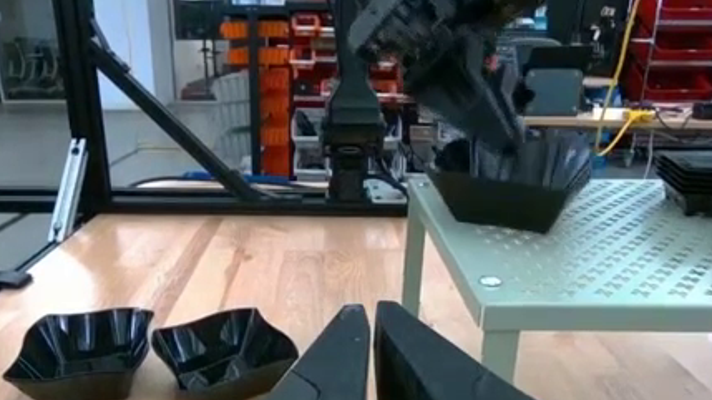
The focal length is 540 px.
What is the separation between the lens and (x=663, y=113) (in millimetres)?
2593

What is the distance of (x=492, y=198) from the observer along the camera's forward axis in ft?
1.05

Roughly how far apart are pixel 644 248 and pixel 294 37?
8.171 ft

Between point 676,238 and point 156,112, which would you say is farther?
point 156,112

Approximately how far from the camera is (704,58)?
3.02 m

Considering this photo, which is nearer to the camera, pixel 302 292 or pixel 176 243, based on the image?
pixel 302 292

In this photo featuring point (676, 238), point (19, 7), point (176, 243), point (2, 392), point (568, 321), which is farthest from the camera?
point (19, 7)

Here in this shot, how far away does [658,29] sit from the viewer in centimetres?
304.2

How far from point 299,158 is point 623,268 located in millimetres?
2432

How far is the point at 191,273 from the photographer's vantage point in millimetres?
564

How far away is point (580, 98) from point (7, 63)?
3.80m

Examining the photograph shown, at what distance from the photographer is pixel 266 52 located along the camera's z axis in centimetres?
268.1

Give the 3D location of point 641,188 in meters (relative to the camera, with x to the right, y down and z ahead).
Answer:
(0.204, -0.008, 0.407)

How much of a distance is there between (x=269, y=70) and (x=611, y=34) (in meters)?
1.98

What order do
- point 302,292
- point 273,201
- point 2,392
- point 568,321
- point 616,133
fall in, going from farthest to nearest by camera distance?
point 616,133 > point 273,201 > point 302,292 > point 2,392 > point 568,321

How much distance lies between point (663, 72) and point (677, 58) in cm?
9.1

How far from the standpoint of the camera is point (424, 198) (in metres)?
0.38

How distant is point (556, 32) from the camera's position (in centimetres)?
350.0

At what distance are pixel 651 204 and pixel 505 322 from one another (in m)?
0.20

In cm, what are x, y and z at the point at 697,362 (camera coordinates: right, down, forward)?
(26.8, 12.9, 43.9)

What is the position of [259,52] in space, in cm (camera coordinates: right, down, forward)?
(-48.3, -72.9, 268.6)

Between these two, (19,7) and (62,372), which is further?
(19,7)

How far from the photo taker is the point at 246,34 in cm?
270.6
